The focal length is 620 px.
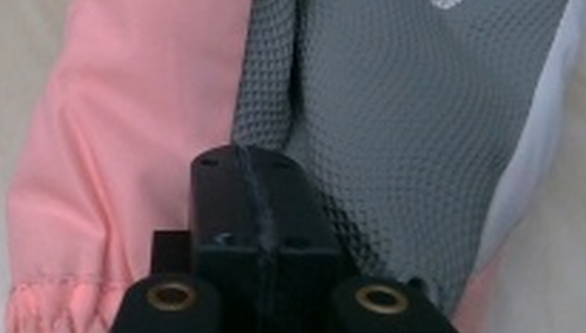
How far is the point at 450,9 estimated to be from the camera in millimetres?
152

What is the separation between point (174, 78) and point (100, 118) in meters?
0.017

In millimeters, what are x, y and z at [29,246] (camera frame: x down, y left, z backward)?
(16, 52, -117)

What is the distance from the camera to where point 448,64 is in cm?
13.4

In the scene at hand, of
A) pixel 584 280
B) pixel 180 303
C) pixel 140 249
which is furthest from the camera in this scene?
pixel 584 280

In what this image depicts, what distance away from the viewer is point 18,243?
12.0 cm

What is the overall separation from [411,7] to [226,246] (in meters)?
0.093

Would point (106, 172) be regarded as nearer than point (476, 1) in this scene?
Yes

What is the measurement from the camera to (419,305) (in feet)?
0.243

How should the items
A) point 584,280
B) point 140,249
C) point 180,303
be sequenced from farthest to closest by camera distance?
point 584,280
point 140,249
point 180,303

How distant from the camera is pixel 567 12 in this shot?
0.459ft

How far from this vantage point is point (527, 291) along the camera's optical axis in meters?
0.139

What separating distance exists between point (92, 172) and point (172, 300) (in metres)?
0.057

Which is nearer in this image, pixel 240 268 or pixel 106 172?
pixel 240 268

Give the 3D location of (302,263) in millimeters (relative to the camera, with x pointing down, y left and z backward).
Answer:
(12, -1, -79)

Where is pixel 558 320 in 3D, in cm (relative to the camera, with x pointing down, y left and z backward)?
(3.1, -5.2, -13.7)

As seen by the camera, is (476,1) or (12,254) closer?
(12,254)

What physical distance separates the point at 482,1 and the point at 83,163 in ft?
0.319

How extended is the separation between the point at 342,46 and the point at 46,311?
8.1 centimetres

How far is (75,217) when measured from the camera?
0.382 feet

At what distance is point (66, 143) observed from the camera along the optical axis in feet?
0.404

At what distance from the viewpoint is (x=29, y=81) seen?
152mm
